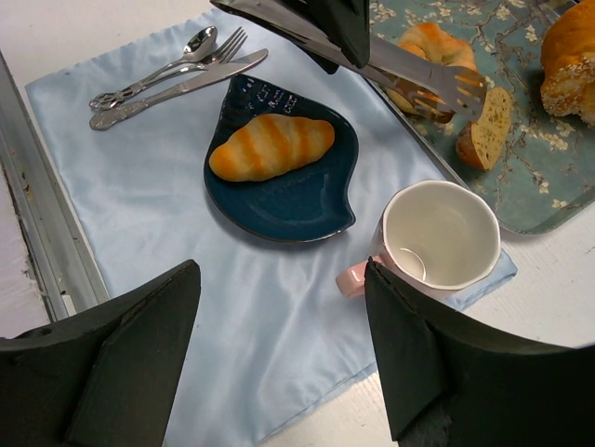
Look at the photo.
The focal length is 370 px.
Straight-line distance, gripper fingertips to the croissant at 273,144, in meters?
0.228 m
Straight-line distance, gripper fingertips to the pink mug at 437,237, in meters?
0.200 m
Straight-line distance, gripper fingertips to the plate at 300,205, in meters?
0.211 m
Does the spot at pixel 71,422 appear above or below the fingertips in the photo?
below
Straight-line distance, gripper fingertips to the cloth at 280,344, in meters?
0.194 m
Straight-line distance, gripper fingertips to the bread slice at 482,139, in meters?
0.303 m
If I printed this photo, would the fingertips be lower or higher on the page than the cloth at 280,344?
higher
